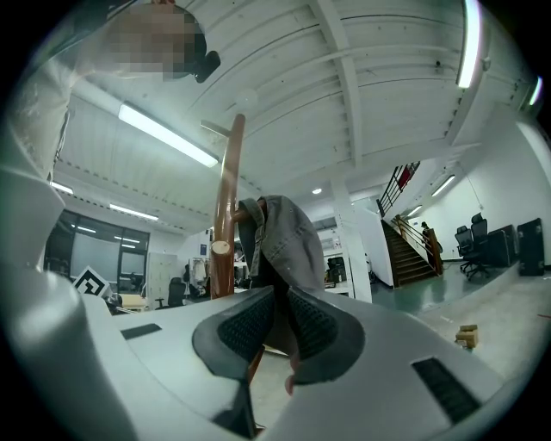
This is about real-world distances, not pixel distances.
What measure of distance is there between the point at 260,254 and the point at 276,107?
64.16 inches

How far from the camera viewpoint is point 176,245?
403.8cm

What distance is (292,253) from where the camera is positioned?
0.148m

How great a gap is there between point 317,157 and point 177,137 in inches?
75.41

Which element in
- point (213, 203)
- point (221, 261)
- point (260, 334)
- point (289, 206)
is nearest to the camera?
point (260, 334)

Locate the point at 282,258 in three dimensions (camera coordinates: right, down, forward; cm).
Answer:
(0.5, 4.0, 14.1)

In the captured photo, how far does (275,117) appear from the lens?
4.135 ft

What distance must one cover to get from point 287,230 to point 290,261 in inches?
1.73

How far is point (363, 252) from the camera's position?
1.530 m

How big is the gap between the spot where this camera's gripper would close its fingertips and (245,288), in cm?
218.7

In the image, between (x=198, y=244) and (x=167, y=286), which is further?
(x=198, y=244)

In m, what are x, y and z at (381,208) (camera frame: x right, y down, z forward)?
(5.386, -0.793, 5.721)

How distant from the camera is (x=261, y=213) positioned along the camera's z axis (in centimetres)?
19.9

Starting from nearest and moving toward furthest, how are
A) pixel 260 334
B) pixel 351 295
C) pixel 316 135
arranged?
pixel 260 334, pixel 351 295, pixel 316 135

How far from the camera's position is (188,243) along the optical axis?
448.7cm

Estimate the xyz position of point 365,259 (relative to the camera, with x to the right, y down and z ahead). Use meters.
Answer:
(1.147, 0.483, 1.499)

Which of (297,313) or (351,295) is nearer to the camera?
(297,313)

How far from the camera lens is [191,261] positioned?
4.350 metres

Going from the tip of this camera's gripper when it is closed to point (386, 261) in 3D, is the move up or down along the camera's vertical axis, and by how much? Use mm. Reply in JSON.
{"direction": "down", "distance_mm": 941}

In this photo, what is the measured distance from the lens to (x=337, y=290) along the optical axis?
1269mm

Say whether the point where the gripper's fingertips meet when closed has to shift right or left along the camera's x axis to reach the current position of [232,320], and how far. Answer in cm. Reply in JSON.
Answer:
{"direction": "left", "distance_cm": 1.8}

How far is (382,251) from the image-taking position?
113.26 inches

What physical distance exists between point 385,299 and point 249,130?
4.355 metres

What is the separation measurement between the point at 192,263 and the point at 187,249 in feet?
1.971

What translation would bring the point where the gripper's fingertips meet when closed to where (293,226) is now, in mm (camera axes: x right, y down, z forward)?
(27, -48, 72)

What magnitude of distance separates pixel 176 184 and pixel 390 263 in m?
5.299

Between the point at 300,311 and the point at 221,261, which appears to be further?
the point at 221,261
